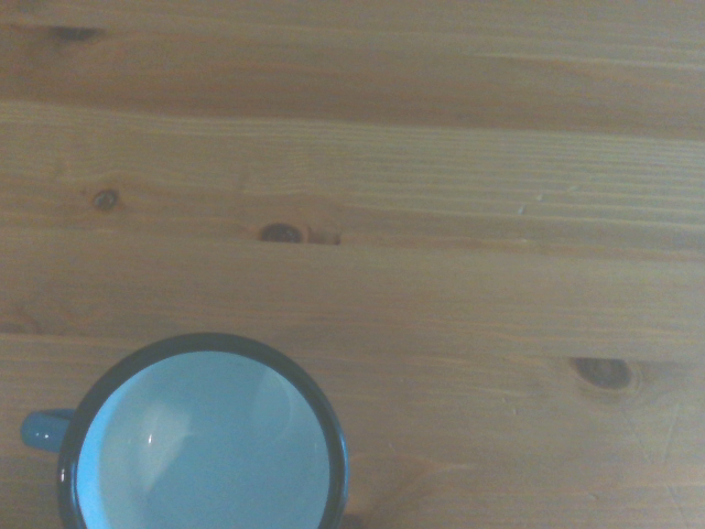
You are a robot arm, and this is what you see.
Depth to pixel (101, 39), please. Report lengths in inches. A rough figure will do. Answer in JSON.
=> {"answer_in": 12}
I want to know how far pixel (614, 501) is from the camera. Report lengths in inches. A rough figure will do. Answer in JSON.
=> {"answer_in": 11}
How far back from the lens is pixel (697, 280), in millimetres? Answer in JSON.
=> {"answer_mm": 308}
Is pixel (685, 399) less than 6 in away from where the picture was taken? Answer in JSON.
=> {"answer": false}
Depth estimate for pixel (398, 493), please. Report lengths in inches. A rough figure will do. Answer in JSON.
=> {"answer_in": 11}
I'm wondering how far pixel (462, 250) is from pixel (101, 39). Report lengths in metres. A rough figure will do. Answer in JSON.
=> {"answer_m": 0.19}
